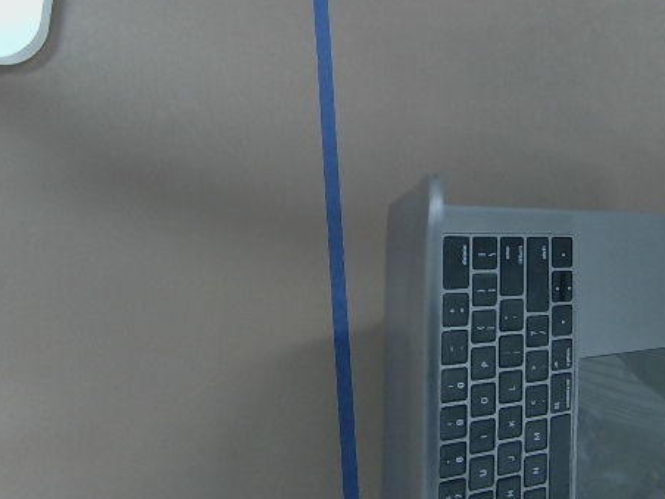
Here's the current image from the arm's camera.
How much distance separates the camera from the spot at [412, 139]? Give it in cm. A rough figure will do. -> 45
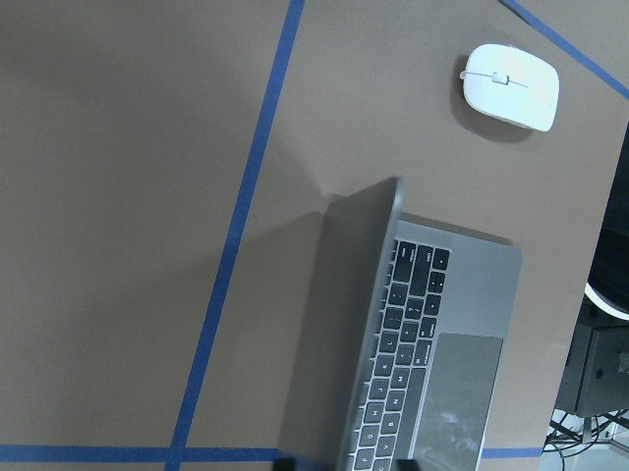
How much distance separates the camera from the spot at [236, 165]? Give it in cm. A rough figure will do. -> 29
